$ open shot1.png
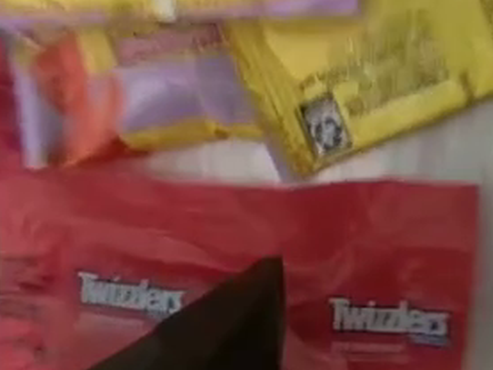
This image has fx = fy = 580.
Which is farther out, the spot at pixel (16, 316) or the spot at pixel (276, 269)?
the spot at pixel (16, 316)

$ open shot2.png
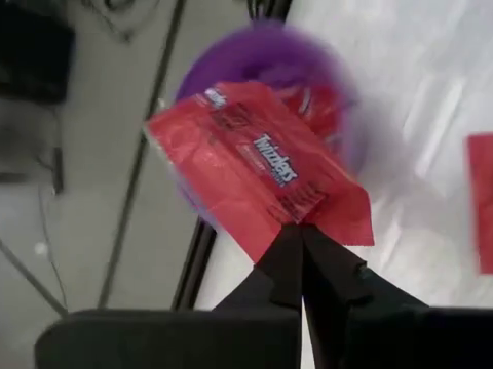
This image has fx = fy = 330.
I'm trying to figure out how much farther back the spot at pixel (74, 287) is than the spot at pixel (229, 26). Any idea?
63.0 centimeters

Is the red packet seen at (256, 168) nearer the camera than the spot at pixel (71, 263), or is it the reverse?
the red packet seen at (256, 168)

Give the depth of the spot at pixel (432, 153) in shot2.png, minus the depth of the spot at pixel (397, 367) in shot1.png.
15.1 centimeters

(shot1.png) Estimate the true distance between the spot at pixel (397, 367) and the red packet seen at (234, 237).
4.5 centimeters

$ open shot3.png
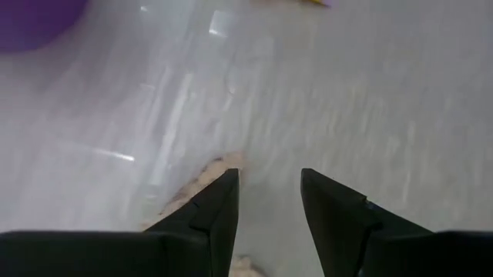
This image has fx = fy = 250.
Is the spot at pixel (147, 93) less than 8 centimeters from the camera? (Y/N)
N

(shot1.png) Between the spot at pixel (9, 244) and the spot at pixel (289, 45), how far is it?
8.1 centimeters

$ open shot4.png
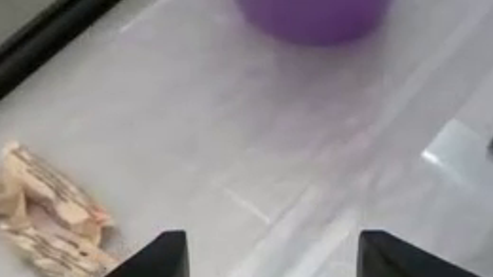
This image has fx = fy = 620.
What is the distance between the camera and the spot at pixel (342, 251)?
34.2 centimeters

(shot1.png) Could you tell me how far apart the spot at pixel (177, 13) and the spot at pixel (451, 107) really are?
5.8 centimeters

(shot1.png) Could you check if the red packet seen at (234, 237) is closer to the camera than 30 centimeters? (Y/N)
Y

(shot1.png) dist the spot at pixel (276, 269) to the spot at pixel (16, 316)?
7.7 centimeters

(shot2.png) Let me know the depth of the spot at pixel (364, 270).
7.1 centimeters

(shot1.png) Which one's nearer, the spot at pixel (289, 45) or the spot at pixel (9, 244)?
the spot at pixel (289, 45)

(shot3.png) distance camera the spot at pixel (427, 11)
23.3 centimeters

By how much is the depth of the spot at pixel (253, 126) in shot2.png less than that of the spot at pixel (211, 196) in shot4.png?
22.2 centimeters

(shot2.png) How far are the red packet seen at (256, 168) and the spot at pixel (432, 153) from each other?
21.3 centimeters

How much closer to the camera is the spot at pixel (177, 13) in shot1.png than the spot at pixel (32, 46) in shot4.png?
27.3 centimeters

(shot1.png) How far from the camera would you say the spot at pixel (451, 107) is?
11.2 centimeters

